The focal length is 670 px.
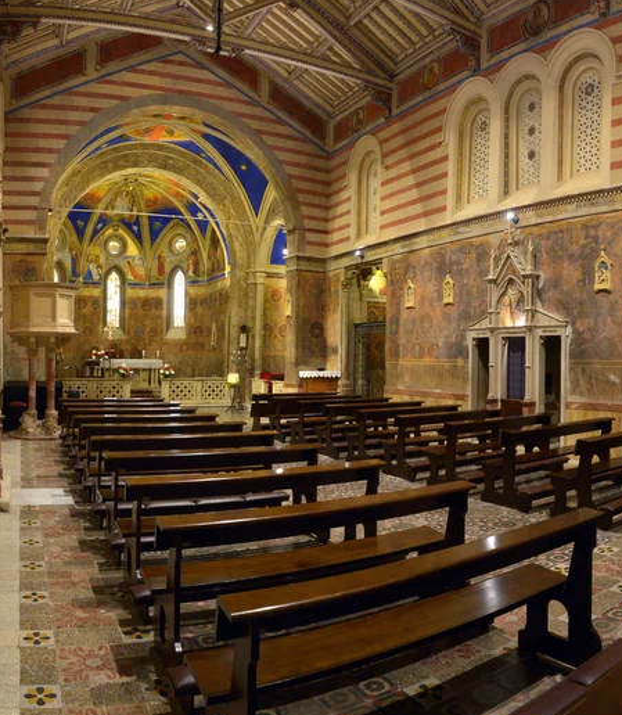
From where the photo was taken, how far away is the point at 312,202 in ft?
65.0

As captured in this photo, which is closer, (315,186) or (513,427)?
(513,427)

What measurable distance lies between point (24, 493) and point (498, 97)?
37.3 feet

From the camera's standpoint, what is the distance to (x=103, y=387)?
1906cm

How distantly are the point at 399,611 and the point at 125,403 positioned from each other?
9.24 meters

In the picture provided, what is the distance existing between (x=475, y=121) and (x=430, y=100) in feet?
4.97

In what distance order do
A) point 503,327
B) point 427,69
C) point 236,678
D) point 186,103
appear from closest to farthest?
point 236,678 < point 503,327 < point 427,69 < point 186,103

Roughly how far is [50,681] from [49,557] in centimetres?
230

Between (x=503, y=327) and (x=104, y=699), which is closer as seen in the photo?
(x=104, y=699)

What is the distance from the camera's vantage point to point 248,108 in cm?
1911

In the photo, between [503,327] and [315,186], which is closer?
[503,327]

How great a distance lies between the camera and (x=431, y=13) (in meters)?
13.2

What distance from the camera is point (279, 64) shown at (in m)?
18.8

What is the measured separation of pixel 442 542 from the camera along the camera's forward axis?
4.20 m

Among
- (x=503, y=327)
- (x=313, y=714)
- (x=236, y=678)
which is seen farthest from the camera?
(x=503, y=327)

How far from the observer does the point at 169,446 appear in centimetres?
655

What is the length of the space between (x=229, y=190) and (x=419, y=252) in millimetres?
11305

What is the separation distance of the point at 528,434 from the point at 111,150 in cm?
2144

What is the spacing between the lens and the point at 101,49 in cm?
1744

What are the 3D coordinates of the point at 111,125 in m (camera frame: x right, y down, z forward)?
(-5.40, -6.29, 18.14)

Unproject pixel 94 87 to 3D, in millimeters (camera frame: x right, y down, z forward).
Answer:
(-5672, -7074, 17592)

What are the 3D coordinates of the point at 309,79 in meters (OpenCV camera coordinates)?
(-0.04, -7.79, 18.76)

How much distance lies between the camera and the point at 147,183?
29.9 m
